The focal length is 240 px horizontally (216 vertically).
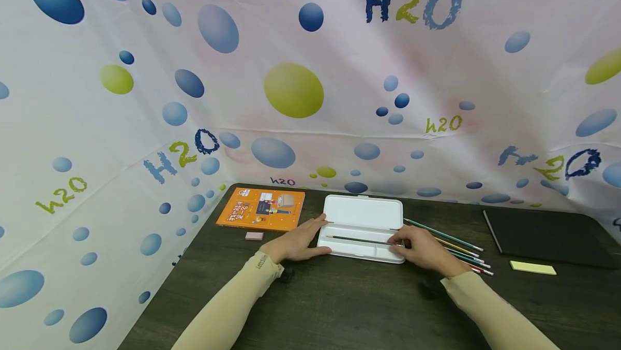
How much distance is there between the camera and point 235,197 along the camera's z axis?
734 millimetres

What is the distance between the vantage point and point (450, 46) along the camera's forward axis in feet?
1.273

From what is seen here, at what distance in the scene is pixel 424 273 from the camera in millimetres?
535

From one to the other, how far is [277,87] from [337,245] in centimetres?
42.0

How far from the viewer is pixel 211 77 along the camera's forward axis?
0.502m

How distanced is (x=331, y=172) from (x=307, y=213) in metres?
0.147

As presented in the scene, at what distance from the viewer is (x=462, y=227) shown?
0.628m

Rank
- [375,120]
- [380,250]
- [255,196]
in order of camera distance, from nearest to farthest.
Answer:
[375,120] → [380,250] → [255,196]

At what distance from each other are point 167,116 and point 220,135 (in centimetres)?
13.0

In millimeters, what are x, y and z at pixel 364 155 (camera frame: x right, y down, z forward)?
(130, -52, 591)

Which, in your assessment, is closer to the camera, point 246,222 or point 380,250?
point 380,250

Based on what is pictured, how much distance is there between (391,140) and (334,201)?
236mm

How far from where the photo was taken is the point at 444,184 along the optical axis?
630 mm

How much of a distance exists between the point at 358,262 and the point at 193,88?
1.891 feet

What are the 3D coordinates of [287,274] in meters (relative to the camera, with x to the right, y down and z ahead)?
(-0.050, 0.241, 0.530)

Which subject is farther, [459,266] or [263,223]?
[263,223]

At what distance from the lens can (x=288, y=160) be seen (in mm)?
668

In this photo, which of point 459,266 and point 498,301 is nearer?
point 498,301

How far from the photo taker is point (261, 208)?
0.697m

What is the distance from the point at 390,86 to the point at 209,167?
53.2 cm

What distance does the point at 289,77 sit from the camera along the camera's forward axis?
0.465m

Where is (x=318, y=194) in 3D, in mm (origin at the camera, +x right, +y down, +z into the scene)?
(24, 67, 767)

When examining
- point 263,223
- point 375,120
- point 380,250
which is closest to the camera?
point 375,120
